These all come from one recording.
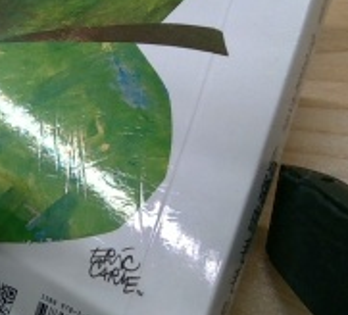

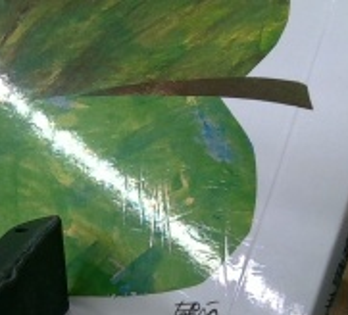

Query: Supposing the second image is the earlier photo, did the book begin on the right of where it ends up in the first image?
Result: yes
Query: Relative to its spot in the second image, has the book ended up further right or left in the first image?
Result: left
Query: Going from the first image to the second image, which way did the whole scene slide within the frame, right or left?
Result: right
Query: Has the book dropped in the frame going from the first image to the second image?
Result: yes
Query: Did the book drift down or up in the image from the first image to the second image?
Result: down
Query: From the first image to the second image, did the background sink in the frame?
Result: yes
